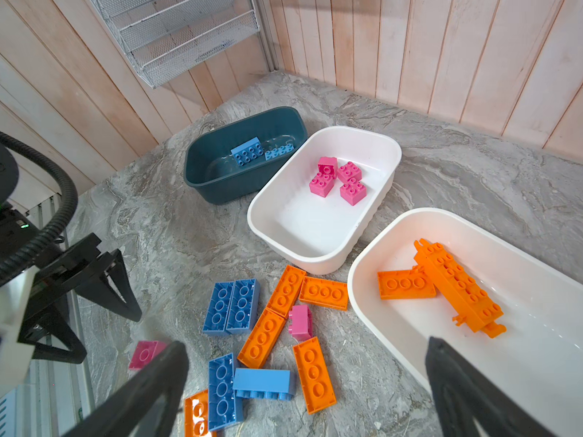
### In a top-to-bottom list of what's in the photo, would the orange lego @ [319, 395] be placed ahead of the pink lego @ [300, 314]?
no

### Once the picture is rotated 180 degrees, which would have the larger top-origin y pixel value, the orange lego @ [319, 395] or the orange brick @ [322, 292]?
the orange brick

